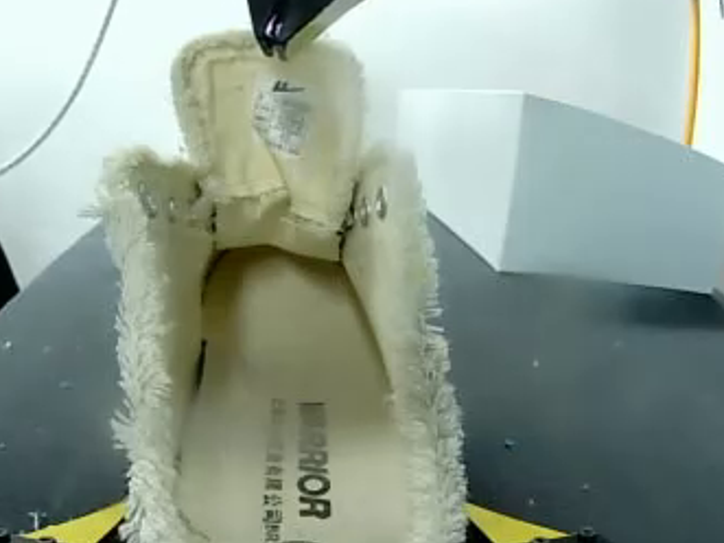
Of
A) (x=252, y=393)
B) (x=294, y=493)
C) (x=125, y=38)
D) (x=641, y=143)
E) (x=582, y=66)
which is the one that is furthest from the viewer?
(x=582, y=66)

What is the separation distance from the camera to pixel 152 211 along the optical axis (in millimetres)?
118

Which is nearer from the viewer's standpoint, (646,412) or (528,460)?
(528,460)

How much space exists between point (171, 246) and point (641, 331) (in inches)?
12.16

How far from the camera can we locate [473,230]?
0.405 meters

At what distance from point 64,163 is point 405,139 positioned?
1.332 meters

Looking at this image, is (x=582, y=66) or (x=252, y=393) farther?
(x=582, y=66)

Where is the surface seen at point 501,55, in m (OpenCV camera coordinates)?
(0.488, -0.739, 1.402)

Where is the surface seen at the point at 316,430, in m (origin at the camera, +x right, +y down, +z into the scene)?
(-0.013, 0.046, 0.129)

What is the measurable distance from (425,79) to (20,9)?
1410 millimetres

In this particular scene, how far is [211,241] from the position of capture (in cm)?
17.1

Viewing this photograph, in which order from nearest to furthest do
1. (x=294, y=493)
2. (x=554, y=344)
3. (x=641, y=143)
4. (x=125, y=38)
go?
(x=294, y=493)
(x=554, y=344)
(x=641, y=143)
(x=125, y=38)

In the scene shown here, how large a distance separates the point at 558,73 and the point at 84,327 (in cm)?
165.2

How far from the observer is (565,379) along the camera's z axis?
219 mm

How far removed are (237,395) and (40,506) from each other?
0.258ft

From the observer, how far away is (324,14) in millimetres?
112

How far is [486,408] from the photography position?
0.191 meters

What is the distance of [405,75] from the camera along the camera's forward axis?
141.1cm

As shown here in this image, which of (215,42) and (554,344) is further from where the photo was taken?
(554,344)

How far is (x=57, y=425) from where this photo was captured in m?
0.145

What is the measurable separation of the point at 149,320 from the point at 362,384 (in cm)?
7.5

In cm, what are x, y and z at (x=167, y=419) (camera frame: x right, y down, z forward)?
(-4.0, 3.0, 8.6)

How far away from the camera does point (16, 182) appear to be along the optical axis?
133.7 cm
